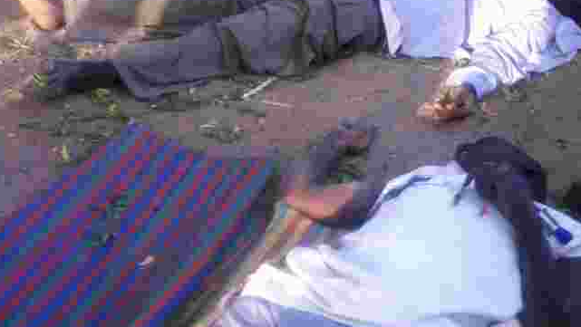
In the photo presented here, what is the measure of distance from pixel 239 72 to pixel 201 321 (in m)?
1.96

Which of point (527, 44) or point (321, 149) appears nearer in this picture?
point (321, 149)

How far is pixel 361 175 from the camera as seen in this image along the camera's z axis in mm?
3193

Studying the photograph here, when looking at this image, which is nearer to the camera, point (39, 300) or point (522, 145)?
point (39, 300)

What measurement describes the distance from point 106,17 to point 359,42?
4.64 feet

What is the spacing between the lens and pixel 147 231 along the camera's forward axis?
8.61 feet

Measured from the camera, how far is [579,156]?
357 cm

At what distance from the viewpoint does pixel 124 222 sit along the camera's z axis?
2.65 meters

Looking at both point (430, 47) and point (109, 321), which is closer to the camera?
point (109, 321)

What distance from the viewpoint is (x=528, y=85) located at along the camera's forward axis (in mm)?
4134

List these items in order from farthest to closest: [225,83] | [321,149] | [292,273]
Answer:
[225,83]
[321,149]
[292,273]

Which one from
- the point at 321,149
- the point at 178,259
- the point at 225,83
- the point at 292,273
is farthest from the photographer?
the point at 225,83

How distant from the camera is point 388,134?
138 inches

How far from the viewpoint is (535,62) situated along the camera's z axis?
4.12 metres

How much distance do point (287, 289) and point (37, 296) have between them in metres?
0.89

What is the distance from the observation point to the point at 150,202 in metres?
2.75

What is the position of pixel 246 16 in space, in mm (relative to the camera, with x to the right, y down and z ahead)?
(-225, -757, 3656)

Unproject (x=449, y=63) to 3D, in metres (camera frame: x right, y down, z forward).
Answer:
(0.91, -0.57, 4.19)

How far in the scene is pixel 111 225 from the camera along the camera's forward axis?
8.61 feet

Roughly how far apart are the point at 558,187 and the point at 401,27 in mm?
1316

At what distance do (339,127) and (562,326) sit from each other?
4.97 feet

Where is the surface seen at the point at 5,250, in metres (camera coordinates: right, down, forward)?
(-1.00, 0.31, 2.42)

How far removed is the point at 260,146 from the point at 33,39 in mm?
1530
